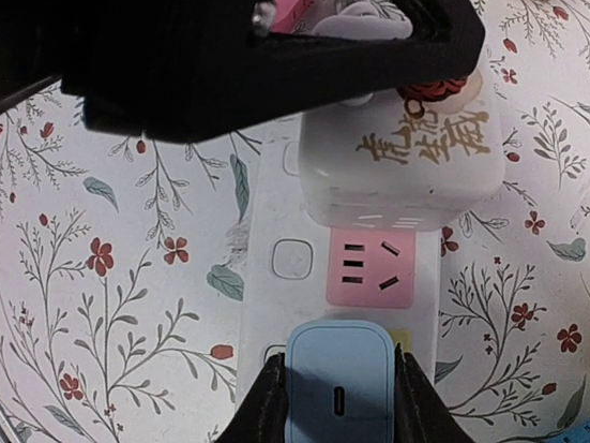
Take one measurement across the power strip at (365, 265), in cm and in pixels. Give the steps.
Real size: about 7.6 cm
Endpoints: (247, 258), (440, 270)
Apparent size = sqrt((440 - 247)^2 + (270 - 258)^2) = 193 px
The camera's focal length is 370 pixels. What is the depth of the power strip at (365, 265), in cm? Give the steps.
Distance = focal length * real size / apparent size = 370 * 7.6 / 193 = 14.6 cm
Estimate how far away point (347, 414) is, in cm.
7.7
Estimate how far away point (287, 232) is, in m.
0.142
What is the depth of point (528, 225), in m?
0.176
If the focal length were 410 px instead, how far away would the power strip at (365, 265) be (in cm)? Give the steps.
Distance = focal length * real size / apparent size = 410 * 7.6 / 193 = 16.1 cm
